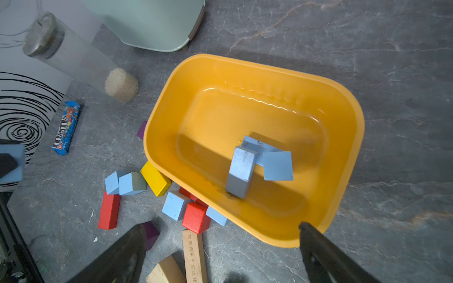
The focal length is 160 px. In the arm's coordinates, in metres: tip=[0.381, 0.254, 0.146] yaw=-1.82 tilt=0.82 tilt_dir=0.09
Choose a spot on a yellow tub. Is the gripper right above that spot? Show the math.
Yellow tub: at (225, 99)
Spot straight below the gripper: (252, 211)
Error right in the picture ≈ -0.039 m
Error up in the picture ≈ 0.159 m
Picture right, in the arm's axes = (cos(yaw), sin(yaw)) = (cos(-1.82), sin(-1.82)) = (-0.247, -0.969)
Picture up, in the arm's axes = (-sin(yaw), cos(yaw)) = (0.969, -0.247)
Move = error right · picture right + error up · picture up = -0.039 · (-0.247, -0.969) + 0.159 · (0.969, -0.247) = (0.164, -0.001) m
New position = tip + move = (0.381, 0.254) + (0.164, -0.001) = (0.545, 0.253) m
Length of the move = √(0.164² + (-0.001)²) = 0.164 m
Lined up (within 0.02 m)? 0.164 ≥ 0.02, so no
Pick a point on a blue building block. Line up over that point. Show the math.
Blue building block: at (177, 201)
Spot straight below the gripper: (252, 211)
Error right in the picture ≈ -0.107 m
Error up in the picture ≈ 0.008 m
Picture right, in the arm's axes = (cos(yaw), sin(yaw)) = (cos(-1.82), sin(-1.82)) = (-0.247, -0.969)
Picture up, in the arm's axes = (-sin(yaw), cos(yaw)) = (0.969, -0.247)
Move = error right · picture right + error up · picture up = -0.107 · (-0.247, -0.969) + 0.008 · (0.969, -0.247) = (0.034, 0.102) m
New position = tip + move = (0.381, 0.254) + (0.034, 0.102) = (0.415, 0.356) m
Length of the move = √(0.034² + 0.102²) = 0.108 m
Already lined up (within 0.02 m)? 0.108 ≥ 0.02, so no
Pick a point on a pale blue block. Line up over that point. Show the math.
Pale blue block: at (112, 182)
Spot straight below the gripper: (252, 211)
Error right in the picture ≈ -0.246 m
Error up in the picture ≈ 0.035 m
Picture right, in the arm's axes = (cos(yaw), sin(yaw)) = (cos(-1.82), sin(-1.82)) = (-0.247, -0.969)
Picture up, in the arm's axes = (-sin(yaw), cos(yaw)) = (0.969, -0.247)
Move = error right · picture right + error up · picture up = -0.246 · (-0.247, -0.969) + 0.035 · (0.969, -0.247) = (0.095, 0.230) m
New position = tip + move = (0.381, 0.254) + (0.095, 0.230) = (0.476, 0.484) m
Length of the move = √(0.095² + 0.230²) = 0.249 m
Already lined up (within 0.02 m)? 0.249 ≥ 0.02, so no
